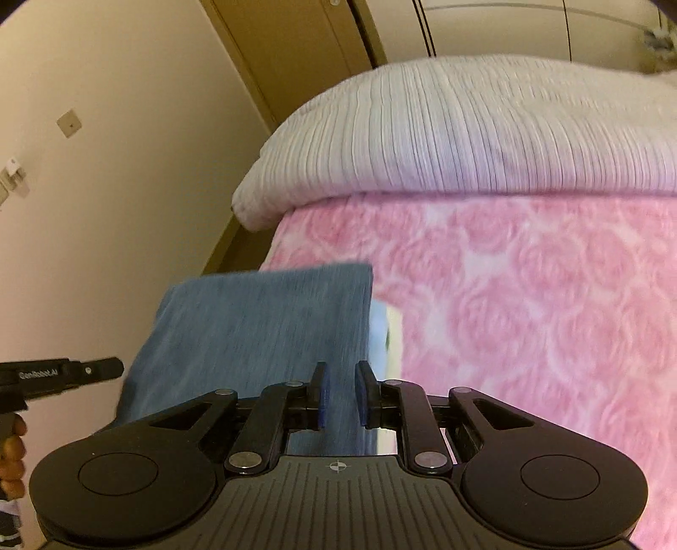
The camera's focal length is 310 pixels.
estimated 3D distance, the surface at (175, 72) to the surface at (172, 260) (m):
1.007
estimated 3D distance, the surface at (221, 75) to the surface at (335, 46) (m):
0.716
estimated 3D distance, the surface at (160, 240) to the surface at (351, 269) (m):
1.308
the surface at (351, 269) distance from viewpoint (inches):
10.5
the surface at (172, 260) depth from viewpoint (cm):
133.2
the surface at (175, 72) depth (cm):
120.2
